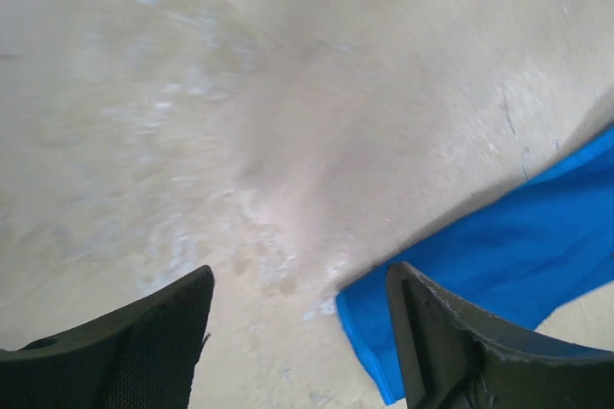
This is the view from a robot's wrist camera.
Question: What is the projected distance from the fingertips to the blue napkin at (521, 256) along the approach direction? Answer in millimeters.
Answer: 58 mm

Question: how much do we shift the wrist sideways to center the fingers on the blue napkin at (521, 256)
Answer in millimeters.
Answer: right: 139 mm

